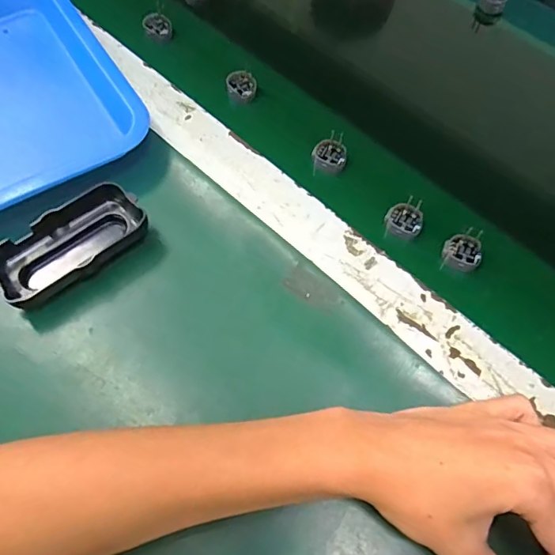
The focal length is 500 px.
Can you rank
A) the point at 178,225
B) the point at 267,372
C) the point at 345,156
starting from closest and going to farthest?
the point at 267,372 → the point at 178,225 → the point at 345,156

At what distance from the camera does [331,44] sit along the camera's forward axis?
1076 mm

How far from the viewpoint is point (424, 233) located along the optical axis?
0.41m

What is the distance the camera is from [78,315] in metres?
0.36

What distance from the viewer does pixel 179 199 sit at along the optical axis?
398mm

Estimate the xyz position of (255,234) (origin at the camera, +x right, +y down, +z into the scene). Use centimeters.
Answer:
(-1.7, -3.3, 38.2)

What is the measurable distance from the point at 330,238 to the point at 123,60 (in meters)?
0.27

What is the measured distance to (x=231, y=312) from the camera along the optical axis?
352 millimetres

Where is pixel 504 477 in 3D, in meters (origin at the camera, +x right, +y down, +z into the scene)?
(0.115, 0.102, 0.252)

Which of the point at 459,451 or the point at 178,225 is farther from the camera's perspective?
the point at 178,225

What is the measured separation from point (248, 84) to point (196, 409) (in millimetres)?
303

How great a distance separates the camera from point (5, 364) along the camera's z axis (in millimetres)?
336

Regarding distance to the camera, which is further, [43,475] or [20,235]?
[20,235]

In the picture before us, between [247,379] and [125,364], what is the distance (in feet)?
0.28

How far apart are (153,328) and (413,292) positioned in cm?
19.0

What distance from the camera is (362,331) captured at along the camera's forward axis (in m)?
0.35

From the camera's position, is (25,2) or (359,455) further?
(25,2)

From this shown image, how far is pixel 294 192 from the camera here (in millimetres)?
408

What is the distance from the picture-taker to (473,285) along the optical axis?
0.39m

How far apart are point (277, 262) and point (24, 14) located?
1.201ft

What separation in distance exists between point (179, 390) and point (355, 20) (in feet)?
3.20

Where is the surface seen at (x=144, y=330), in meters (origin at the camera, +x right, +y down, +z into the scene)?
(-0.094, 0.037, 0.349)

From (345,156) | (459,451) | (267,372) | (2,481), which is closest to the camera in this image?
(2,481)
